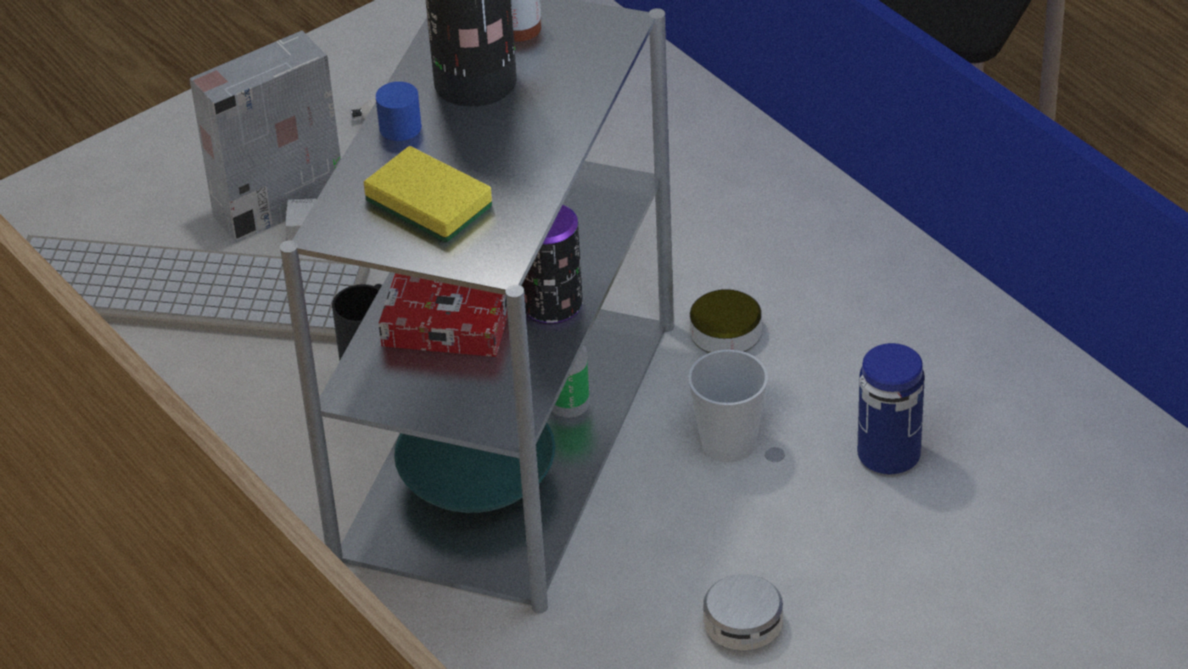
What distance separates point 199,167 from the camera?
3772 mm

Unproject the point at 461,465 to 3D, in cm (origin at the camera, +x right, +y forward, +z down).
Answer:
(-15.0, 335.1, 14.8)

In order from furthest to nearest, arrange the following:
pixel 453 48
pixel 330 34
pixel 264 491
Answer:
1. pixel 330 34
2. pixel 453 48
3. pixel 264 491

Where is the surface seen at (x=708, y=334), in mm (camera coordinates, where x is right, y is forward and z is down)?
(133, 3463, 1)

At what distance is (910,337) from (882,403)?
0.849 feet

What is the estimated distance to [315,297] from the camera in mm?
3559

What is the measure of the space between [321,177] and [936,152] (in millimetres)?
763

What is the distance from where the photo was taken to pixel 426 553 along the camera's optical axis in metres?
3.261

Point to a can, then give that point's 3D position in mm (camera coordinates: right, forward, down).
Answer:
[556,272], at (-40, 3135, -65)

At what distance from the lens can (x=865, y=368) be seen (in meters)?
3.247

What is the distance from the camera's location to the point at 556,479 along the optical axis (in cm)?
333.5

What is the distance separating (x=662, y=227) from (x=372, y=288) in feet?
1.125

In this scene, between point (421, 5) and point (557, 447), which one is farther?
point (421, 5)

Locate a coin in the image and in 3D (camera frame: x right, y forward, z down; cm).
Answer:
(775, 454), at (20.5, 335.8, 13.6)

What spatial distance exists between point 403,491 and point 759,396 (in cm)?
41.4

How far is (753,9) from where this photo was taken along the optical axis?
3.714 meters

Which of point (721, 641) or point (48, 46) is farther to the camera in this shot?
point (48, 46)

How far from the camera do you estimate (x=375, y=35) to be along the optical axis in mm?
3958

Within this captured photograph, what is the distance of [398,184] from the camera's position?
2974mm
